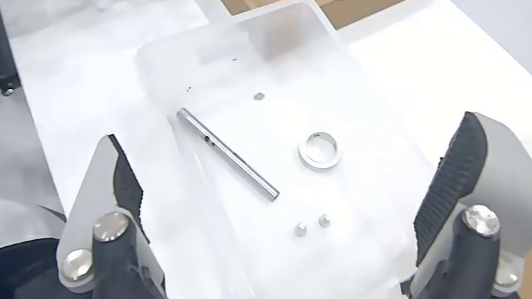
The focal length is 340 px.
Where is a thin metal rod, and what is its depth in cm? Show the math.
Position in the image: (185, 114)
Edges: (179, 110), (277, 197)
Span in pixels = sqrt((277 - 179)^2 + (197 - 110)^2) = 131 px
True span ≈ 14.8 cm
Distance = focal length * true span / span in pixels = 340 * 14.8 / 131 = 38.4 cm
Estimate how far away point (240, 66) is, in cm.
42.3
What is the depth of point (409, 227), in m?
0.356
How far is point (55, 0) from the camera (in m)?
0.476
